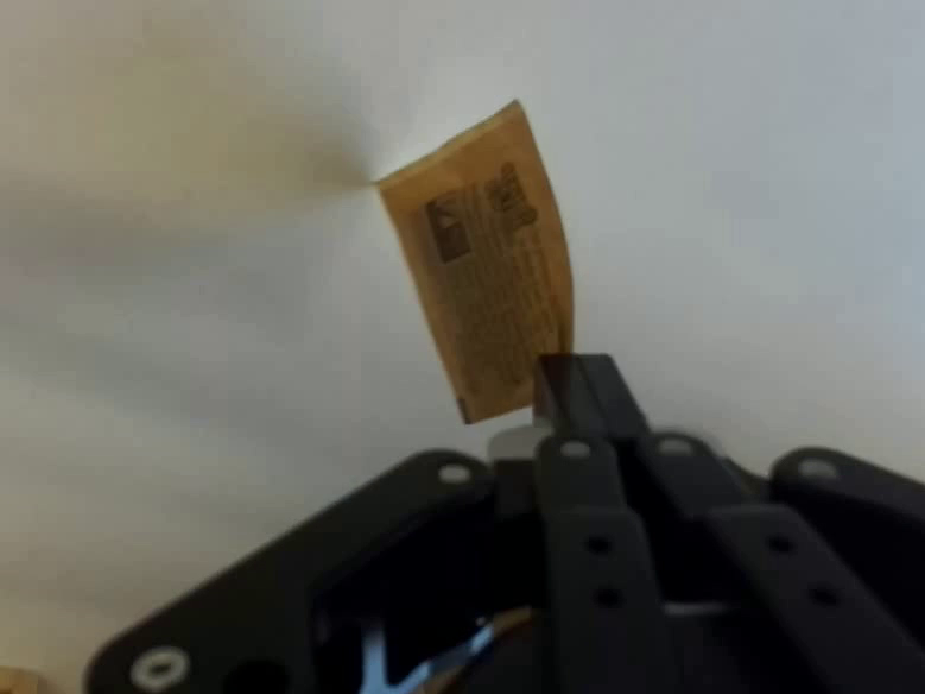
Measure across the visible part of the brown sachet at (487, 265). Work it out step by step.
True span ≈ 3.2 cm
Opposite edges: (417, 292), (565, 237)
Apparent span = √((565 − 417)² + (292 − 237)²) = 158 px
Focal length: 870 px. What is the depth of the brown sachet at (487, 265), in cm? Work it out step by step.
Distance from the camera = focal length × true span / apparent span = 870 × 3.2 / 158 = 17.6 cm
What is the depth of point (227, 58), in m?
0.18
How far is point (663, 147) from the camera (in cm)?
21.7
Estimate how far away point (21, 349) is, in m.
0.22
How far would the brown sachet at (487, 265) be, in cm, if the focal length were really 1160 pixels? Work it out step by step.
Distance from the camera = focal length × true span / apparent span = 1160 × 3.2 / 158 = 23.5 cm
